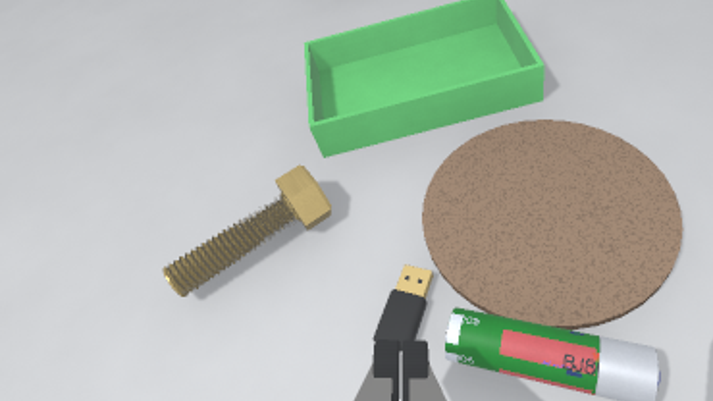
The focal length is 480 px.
What left-right shift would put the TCP in line with the tray located at <419, 68>? Round it.
1 centimeter to the right

Measure how far the bolt located at <249, 234> is from the gripper's fingertips. Round it.
approximately 10 centimeters

In the direction the gripper is pointing, how far off is the tray located at <419, 68>? Round it.
approximately 17 centimeters

